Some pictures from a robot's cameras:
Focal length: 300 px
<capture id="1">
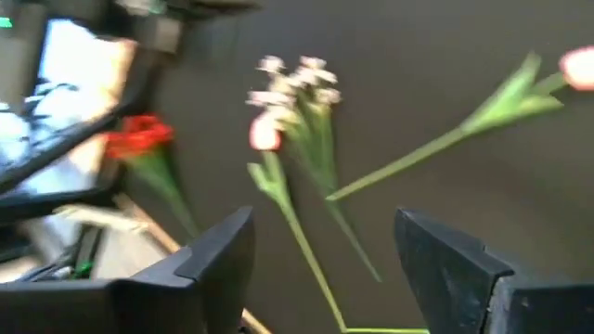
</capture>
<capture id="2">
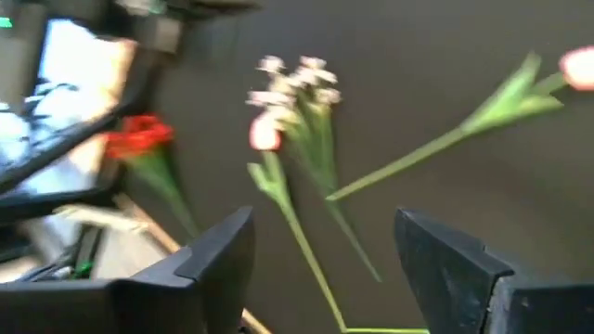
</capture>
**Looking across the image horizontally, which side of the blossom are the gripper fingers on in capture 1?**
left

